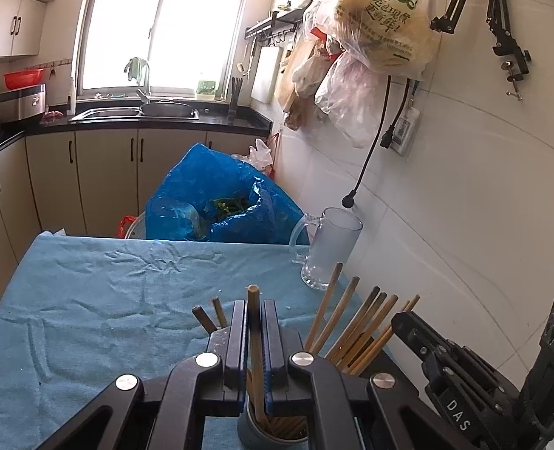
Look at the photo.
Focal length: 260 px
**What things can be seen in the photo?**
A table with a blue cover, wooden sticks in a dark holder, a clear mug, a blue plastic bag, hanging plastic bags, a sink, cabinets, a window and black gripper parts.

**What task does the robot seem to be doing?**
It seems to be picking a chopstick out of a holder or putting one into it.

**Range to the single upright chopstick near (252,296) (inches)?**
4.7 inches

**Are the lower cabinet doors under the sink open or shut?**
They are shut.

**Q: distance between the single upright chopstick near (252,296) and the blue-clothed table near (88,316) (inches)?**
14.0 inches

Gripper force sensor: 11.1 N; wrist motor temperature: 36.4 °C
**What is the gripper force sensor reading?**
The gripper force sensor reads 11.1 N.

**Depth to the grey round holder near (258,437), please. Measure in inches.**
7.7 inches

